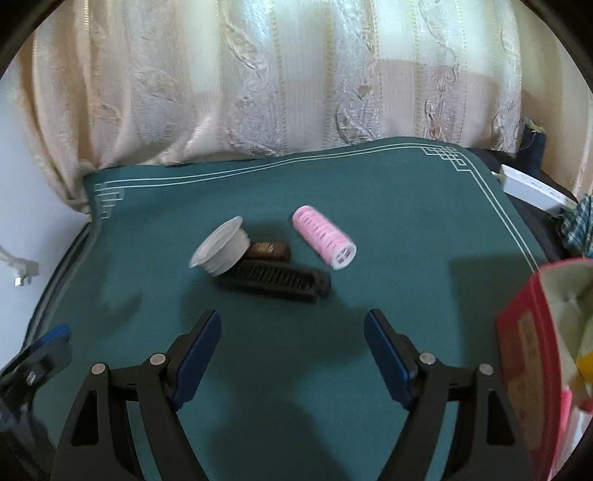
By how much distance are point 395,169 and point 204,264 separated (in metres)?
0.265

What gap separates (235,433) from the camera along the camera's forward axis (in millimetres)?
115

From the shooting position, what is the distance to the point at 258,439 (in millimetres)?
111

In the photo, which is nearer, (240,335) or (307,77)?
(240,335)

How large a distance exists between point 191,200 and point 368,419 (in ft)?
1.216

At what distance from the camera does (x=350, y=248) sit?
0.595 ft

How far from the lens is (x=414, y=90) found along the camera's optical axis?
0.261m

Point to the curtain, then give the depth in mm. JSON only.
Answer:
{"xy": [282, 81], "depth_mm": 244}

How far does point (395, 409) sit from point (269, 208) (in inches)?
9.66

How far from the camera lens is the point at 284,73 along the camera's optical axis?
0.766 feet

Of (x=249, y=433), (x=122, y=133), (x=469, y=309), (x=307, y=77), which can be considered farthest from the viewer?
(x=122, y=133)

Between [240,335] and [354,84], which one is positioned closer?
[240,335]

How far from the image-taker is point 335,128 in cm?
32.0

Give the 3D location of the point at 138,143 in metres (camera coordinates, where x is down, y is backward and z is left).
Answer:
(-0.193, -0.301, 0.272)

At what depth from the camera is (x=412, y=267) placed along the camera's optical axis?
0.175 meters

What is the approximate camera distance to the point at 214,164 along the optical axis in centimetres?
39.2

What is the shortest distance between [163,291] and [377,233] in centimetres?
23.4

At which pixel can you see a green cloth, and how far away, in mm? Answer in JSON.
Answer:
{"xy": [407, 207], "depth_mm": 225}

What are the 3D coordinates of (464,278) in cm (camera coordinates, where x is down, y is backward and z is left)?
(2.2, -15.4, -14.8)
